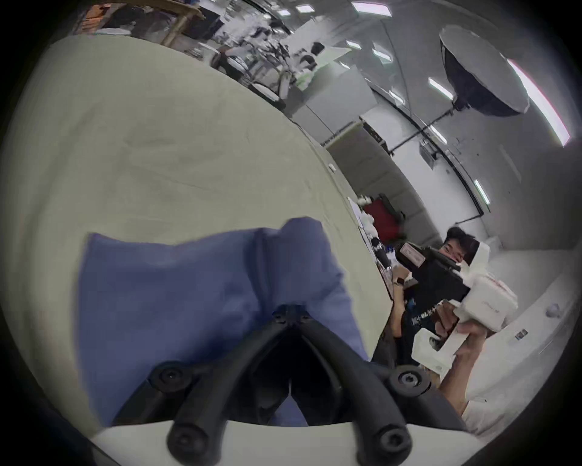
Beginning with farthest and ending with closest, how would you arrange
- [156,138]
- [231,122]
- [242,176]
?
[231,122]
[242,176]
[156,138]

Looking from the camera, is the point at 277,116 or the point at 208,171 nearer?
the point at 208,171

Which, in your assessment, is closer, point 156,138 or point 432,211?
point 156,138

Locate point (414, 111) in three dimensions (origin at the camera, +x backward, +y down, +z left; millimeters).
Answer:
(-4899, -5250, -5290)

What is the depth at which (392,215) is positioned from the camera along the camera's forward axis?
86.4cm

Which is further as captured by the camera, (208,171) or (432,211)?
(432,211)

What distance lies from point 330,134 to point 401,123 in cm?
491.2

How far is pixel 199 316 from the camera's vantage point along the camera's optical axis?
0.102m

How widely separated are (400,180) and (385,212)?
0.863 feet

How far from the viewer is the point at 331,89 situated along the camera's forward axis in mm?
2284

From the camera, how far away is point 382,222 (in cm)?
88.7

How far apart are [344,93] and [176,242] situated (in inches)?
139.82

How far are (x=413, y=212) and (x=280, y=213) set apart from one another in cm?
94.5

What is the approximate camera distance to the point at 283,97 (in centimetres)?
232.5

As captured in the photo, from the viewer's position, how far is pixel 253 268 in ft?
0.467

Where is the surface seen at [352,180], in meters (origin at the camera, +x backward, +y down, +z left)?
(-1.110, -0.365, -0.418)

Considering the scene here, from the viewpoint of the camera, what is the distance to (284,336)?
81mm

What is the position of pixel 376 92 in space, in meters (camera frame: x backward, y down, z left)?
(-5.900, -6.903, -4.147)

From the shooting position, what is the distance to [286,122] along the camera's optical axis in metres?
0.727

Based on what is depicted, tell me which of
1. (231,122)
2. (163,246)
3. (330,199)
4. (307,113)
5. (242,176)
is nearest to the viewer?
(163,246)

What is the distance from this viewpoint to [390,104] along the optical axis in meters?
5.494

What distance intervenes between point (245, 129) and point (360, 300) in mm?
464

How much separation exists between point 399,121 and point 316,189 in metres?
7.916
